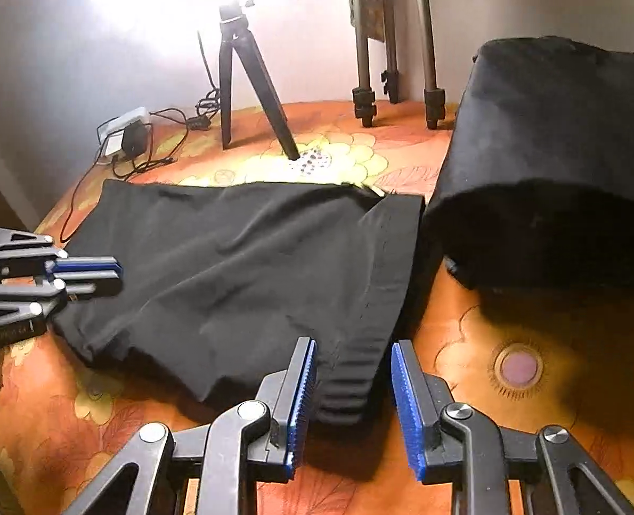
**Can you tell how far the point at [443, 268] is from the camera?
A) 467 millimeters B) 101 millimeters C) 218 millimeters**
C

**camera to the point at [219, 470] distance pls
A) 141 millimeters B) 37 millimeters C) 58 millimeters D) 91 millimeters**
C

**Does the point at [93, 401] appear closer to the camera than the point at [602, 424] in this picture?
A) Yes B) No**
B

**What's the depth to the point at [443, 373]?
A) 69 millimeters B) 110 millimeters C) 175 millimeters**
C

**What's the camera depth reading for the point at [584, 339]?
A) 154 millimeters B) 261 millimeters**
A

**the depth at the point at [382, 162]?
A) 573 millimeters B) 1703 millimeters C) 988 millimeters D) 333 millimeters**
D

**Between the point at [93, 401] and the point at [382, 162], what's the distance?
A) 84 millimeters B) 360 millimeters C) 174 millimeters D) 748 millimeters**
B

